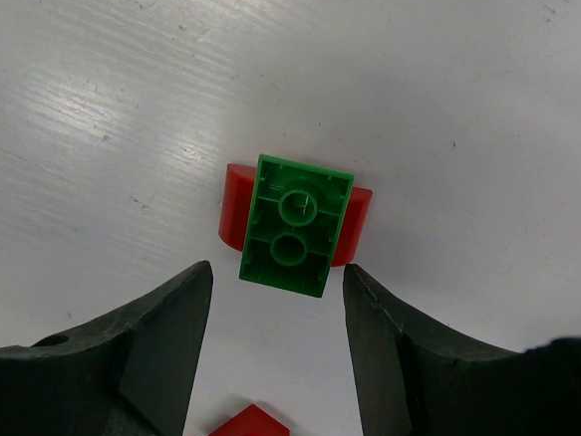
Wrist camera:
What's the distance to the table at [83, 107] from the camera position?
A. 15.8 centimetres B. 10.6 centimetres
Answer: A
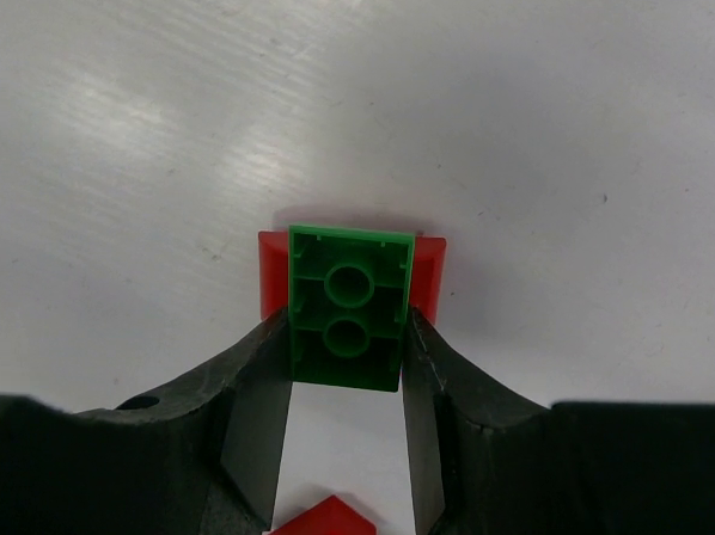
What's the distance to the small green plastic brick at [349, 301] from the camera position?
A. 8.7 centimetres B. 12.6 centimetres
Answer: B
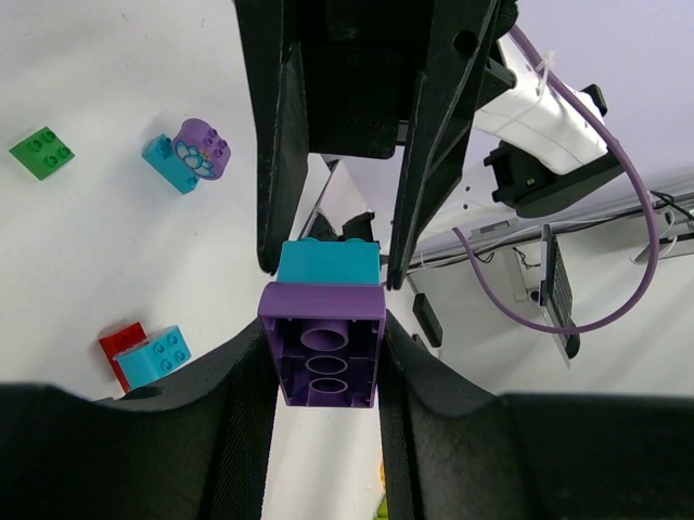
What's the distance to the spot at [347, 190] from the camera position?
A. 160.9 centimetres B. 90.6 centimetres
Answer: B
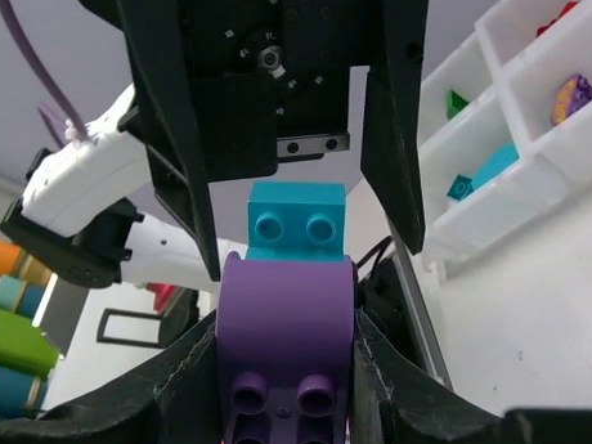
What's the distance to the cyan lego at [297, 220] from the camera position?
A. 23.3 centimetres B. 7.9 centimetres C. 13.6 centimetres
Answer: C
